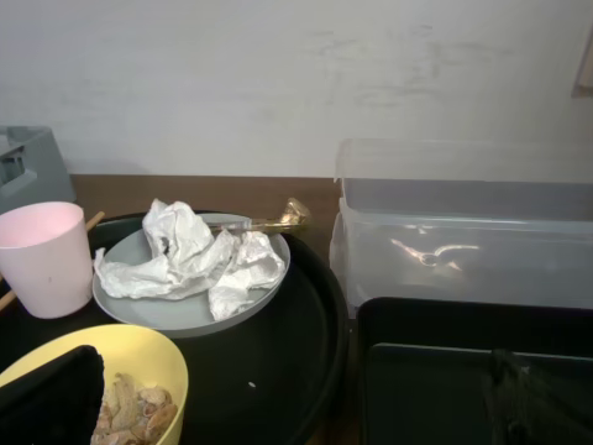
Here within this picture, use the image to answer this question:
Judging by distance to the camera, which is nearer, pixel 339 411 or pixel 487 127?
pixel 339 411

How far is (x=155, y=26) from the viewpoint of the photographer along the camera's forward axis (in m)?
0.53

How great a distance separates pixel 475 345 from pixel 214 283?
23.1cm

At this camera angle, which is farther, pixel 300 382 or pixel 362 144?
pixel 362 144

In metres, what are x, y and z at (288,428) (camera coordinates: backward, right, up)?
(-0.258, -0.005, -0.133)

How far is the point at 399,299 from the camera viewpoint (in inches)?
12.02

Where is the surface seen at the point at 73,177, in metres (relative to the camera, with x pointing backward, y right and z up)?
(-0.638, -0.360, 0.073)

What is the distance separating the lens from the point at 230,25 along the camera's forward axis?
1.730 feet

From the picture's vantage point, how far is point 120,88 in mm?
578

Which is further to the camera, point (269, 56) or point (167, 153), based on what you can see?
point (167, 153)

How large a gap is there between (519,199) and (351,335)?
273 millimetres

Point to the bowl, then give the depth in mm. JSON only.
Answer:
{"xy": [152, 352], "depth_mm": 260}

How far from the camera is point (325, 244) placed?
0.46 m

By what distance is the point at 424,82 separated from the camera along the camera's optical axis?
1.794 feet

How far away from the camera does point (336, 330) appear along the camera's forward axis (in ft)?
1.03

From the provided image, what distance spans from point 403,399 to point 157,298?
23.0 cm

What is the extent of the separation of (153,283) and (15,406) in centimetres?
31.7

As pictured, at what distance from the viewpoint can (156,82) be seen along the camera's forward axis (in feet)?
1.87

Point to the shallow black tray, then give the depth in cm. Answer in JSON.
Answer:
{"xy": [430, 393], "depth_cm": 28.0}
